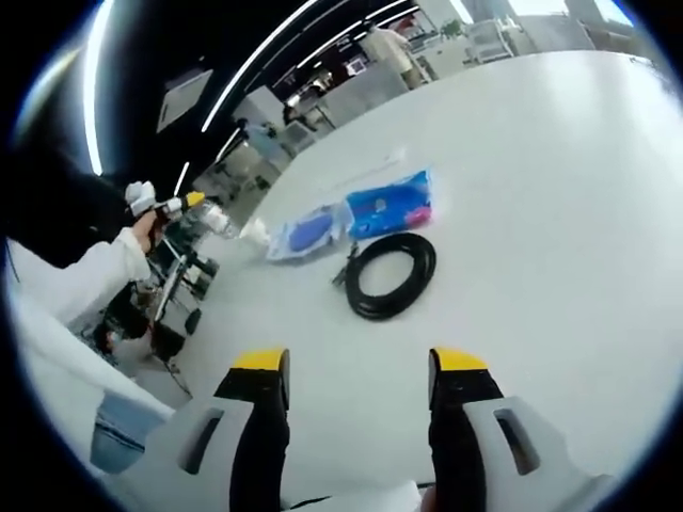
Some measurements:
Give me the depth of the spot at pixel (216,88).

about 2.881 meters

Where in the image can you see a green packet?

no green packet in view

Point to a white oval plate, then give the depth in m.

can't see any white oval plate

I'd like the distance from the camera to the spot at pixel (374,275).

about 0.265 meters

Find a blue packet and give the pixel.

(358,219)

